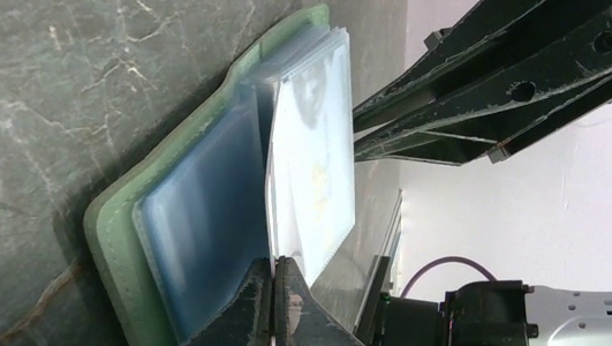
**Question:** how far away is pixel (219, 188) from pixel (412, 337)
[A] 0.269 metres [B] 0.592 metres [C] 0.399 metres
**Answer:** C

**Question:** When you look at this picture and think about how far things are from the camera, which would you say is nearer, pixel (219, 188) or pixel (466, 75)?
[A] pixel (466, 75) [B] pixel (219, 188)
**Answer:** B

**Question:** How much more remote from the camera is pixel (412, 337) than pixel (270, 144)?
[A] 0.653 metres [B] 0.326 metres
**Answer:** B

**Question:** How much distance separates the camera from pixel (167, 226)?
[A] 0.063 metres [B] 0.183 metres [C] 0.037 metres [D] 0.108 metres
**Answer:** D

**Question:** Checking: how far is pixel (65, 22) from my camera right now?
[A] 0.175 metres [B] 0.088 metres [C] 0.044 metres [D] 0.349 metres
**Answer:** B

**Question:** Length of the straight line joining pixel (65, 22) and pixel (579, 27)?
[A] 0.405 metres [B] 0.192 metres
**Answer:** B

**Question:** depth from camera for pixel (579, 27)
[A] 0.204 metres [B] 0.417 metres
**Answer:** A

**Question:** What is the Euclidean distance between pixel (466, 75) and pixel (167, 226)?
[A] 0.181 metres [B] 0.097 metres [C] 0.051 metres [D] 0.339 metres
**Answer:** A

